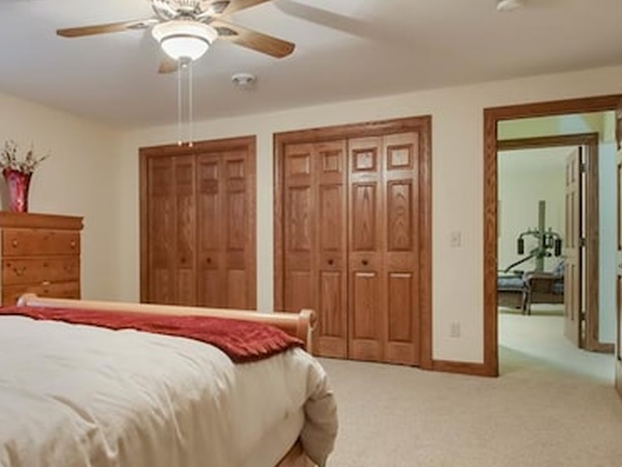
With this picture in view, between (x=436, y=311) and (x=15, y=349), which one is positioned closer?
(x=15, y=349)

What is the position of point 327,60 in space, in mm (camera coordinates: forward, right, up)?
(3542, 86, 1152)

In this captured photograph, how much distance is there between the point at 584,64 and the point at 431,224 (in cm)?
147

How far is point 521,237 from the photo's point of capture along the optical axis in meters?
10.3

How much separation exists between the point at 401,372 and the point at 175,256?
2477mm

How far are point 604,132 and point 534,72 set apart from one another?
1.75 meters

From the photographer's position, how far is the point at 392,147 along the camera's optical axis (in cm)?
451

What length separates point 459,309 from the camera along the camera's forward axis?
427cm

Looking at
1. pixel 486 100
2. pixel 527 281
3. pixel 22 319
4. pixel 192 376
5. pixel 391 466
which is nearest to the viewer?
pixel 192 376

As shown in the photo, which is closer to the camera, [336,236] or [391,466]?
[391,466]

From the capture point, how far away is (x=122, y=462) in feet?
2.75

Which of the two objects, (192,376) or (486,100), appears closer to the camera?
(192,376)

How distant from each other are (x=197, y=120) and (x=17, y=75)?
1828 millimetres

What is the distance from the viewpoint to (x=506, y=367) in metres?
4.44

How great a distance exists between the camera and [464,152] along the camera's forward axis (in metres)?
4.30

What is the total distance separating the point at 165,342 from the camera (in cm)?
135

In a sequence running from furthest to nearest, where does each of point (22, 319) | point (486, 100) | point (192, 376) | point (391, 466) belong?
1. point (486, 100)
2. point (391, 466)
3. point (22, 319)
4. point (192, 376)

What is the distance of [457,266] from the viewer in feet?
14.1

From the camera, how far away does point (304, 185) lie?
15.5 ft

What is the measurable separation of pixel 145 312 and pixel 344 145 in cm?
297

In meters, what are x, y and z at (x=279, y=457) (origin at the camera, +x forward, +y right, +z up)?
(1.54, -0.10, -0.70)

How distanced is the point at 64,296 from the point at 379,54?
9.52 ft

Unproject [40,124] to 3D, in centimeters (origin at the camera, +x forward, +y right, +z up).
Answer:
(421, -238, 97)
